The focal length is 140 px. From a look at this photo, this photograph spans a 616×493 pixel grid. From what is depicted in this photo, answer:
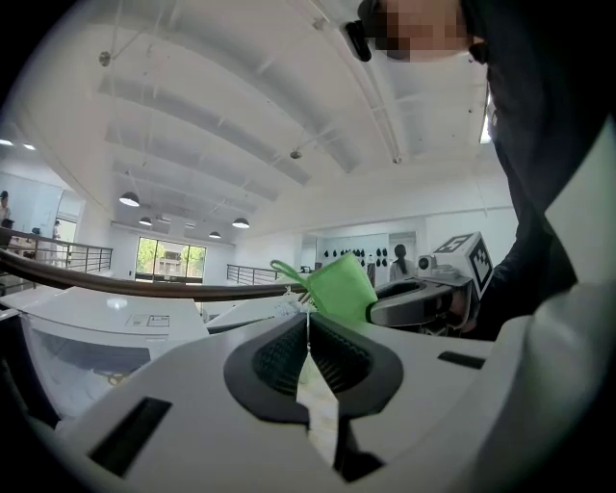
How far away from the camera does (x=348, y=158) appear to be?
301.9 cm

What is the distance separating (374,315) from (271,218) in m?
5.157

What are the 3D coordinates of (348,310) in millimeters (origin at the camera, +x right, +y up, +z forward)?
(41, -65, 134)

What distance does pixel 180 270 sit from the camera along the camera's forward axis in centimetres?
496.9

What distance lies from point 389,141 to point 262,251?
5068 millimetres

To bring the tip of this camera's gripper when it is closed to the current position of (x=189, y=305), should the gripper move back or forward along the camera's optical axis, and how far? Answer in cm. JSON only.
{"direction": "forward", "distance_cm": 23.8}

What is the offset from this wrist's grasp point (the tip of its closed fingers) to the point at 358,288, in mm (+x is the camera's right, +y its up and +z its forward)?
(43, 9, 28)

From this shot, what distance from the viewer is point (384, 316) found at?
126mm

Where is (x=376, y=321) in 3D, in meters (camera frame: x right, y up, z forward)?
(0.070, -0.077, 0.128)

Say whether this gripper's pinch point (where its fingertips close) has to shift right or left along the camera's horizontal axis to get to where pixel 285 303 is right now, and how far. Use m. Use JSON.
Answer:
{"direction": "left", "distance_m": 0.074}

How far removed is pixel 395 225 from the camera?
3.974m

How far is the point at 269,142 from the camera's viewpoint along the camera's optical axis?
276.8 centimetres

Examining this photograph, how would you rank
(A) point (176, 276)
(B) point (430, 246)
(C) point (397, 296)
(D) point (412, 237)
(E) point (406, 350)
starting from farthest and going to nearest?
(A) point (176, 276) > (D) point (412, 237) > (B) point (430, 246) > (C) point (397, 296) > (E) point (406, 350)

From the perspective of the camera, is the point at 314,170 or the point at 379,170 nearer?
the point at 379,170

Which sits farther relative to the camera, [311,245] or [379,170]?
[311,245]

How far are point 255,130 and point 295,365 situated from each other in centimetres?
354.5

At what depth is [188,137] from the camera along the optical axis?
7.276 feet

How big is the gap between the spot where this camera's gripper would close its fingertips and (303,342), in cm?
2.6

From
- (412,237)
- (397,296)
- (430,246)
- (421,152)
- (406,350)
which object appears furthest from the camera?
(412,237)

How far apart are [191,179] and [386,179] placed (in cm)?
523.8

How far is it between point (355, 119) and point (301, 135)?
107.9cm

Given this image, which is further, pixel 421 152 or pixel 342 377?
pixel 421 152

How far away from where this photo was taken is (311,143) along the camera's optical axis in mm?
2702

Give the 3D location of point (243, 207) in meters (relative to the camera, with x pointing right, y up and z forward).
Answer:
(-2.412, 1.412, 5.206)

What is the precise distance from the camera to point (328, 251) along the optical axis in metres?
5.567

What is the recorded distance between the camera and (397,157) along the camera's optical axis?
2.457 metres

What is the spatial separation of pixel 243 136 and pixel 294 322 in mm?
3717
